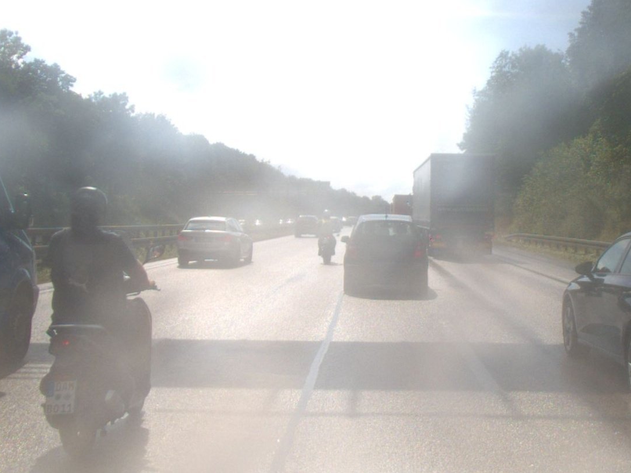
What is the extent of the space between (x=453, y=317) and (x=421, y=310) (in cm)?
118

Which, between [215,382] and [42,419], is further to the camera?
[215,382]

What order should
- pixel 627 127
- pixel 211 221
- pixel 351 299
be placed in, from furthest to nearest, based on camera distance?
pixel 627 127
pixel 211 221
pixel 351 299

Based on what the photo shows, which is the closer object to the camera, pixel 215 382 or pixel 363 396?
pixel 363 396

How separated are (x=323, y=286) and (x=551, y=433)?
1431 cm

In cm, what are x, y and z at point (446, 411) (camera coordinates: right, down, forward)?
(103, 132, 734)

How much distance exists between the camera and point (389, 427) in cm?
1743

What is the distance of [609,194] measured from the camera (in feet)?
158

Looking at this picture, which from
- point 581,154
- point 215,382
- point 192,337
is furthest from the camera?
point 581,154

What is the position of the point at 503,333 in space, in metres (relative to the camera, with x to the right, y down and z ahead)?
(2.48, 1.23, 12.29)

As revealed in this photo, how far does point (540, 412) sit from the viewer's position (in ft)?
24.5

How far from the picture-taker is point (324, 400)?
791cm

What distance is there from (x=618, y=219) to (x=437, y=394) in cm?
3955

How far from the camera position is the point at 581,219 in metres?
48.8

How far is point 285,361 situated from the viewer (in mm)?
10275

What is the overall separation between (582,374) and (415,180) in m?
26.8

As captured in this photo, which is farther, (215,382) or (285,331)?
(285,331)

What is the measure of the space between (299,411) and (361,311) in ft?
26.2

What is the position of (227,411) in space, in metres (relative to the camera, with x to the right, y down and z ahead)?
(-0.70, 1.33, 7.61)

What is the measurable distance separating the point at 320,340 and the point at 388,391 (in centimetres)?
332

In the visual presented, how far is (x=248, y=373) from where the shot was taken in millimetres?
9379

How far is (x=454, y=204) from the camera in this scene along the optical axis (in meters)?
36.4

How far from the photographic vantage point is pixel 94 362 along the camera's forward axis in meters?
5.97
